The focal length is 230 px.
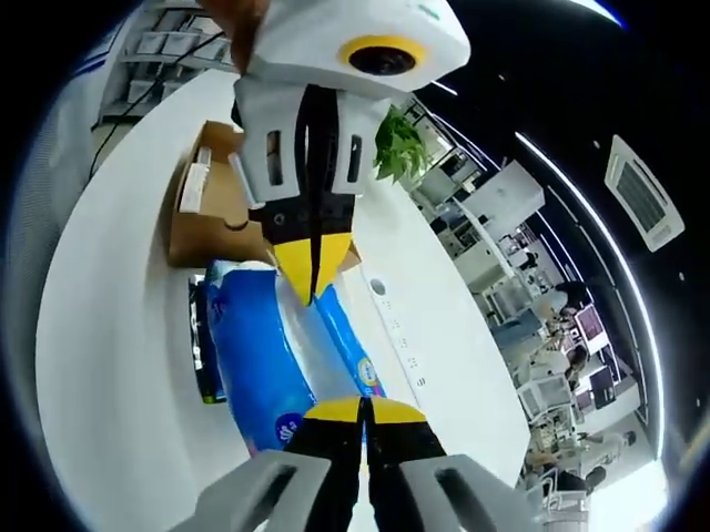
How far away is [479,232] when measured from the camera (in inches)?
116.35

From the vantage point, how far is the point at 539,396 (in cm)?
156.5

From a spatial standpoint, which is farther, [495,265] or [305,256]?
[495,265]

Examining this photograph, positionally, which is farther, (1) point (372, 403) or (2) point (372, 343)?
(2) point (372, 343)

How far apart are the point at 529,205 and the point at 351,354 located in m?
5.91

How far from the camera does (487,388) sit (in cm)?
57.1

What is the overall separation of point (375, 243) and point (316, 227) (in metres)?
0.48

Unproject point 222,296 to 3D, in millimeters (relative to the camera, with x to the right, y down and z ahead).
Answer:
(-86, 6, 122)

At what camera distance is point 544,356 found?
5.967ft

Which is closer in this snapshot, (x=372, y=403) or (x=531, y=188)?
(x=372, y=403)

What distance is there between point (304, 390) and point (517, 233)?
6.82 m

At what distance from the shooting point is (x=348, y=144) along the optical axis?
104mm

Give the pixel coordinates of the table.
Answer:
(100,333)

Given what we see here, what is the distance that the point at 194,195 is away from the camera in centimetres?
22.2

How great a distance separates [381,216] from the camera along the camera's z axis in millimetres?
724

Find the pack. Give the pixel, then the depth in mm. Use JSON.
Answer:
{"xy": [254, 356], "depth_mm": 111}

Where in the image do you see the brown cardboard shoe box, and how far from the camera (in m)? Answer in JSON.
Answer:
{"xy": [203, 215], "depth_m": 0.192}

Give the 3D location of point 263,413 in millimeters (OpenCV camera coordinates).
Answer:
(-52, 65, 99)

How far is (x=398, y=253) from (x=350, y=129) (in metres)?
0.56

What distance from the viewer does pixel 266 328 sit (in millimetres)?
119

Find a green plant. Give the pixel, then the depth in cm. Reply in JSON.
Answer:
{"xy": [402, 143], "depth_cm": 57.2}
